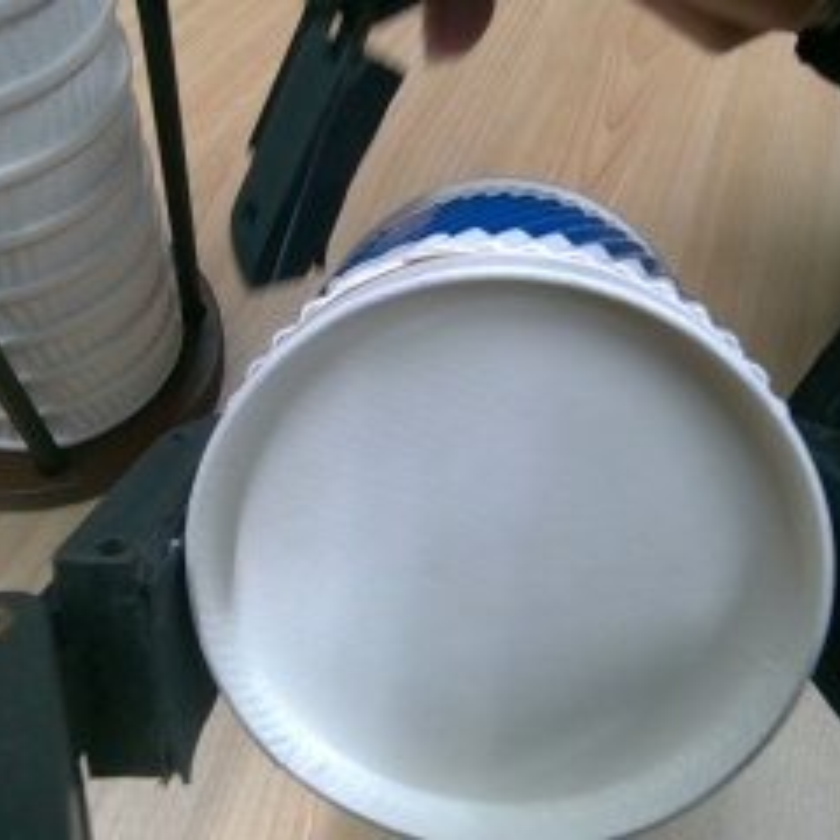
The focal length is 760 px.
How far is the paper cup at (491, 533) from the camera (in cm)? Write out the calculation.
Physical size ≈ 6.1 cm
Edge pixels: (288, 330), (731, 773)
Size in the image = √((731 - 288)² + (773 - 330)²) = 626 px
Distance = focal length · physical size / size in the image = 760 · 6.1 / 626 = 7.4 cm
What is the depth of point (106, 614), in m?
0.069
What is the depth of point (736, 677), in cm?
7.6
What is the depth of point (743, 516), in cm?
7.3
